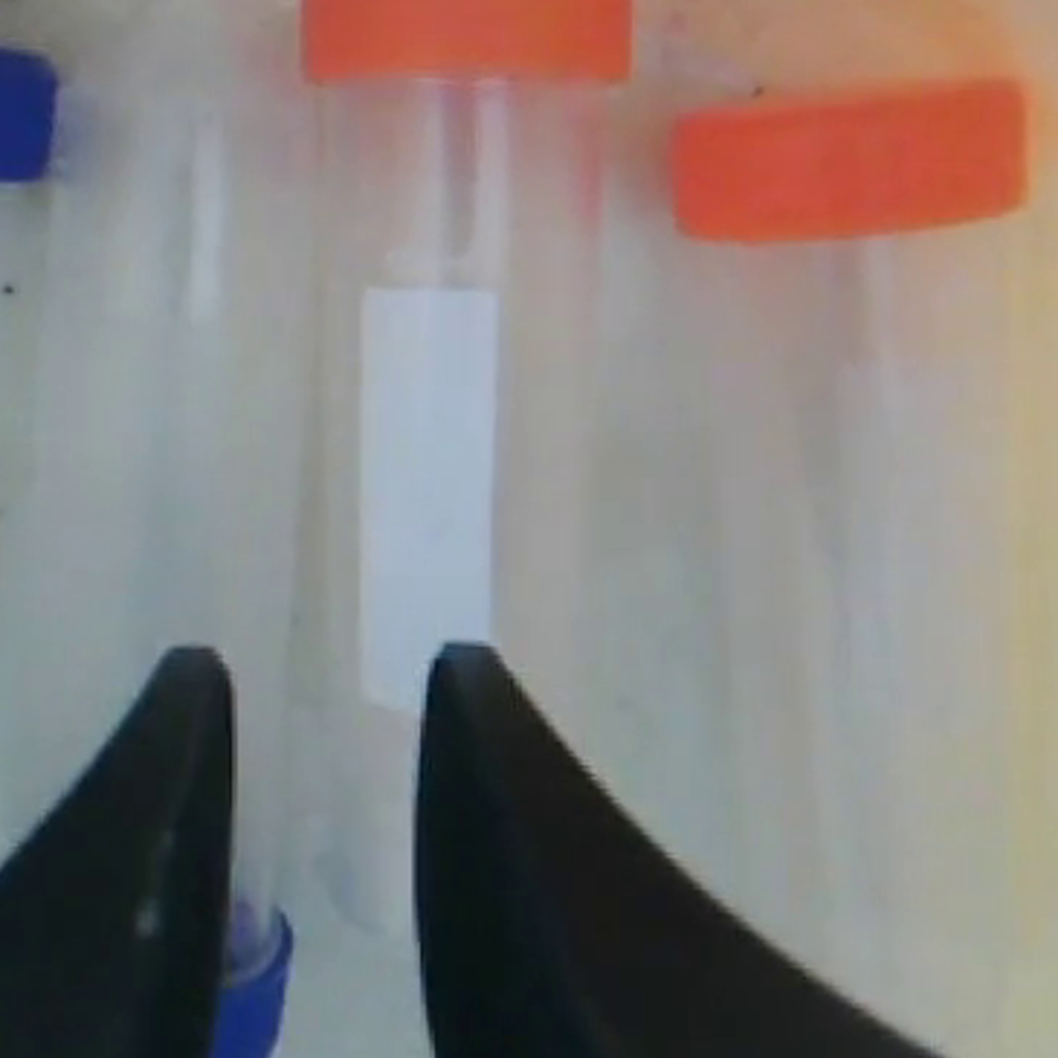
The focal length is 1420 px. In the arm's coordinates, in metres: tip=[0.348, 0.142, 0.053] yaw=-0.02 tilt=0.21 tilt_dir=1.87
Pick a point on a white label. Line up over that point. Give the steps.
White label: at (430, 433)
Going straight down, the gripper lands at: (354, 571)
Gap right in the picture ≈ 0.009 m
Gap up in the picture ≈ 0.017 m
Picture right, in the arm's axes = (cos(yaw), sin(yaw)) = (cos(-0.02), sin(-0.02)) = (1.000, -0.020)
Picture up, in the arm's axes = (-sin(yaw), cos(yaw)) = (0.020, 1.000)
Move = gap right * picture right + gap up * picture up = 0.009 * (1.000, -0.020) + 0.017 * (0.020, 1.000) = (0.009, 0.017) m
New position = tip + move = (0.348, 0.142) + (0.009, 0.017) = (0.357, 0.159) m
Distance to move = sqrt(0.009^2 + 0.017^2) = 0.019 m
Lined up before the move (within 0.02 m)? 0.019 < 0.02, so yes
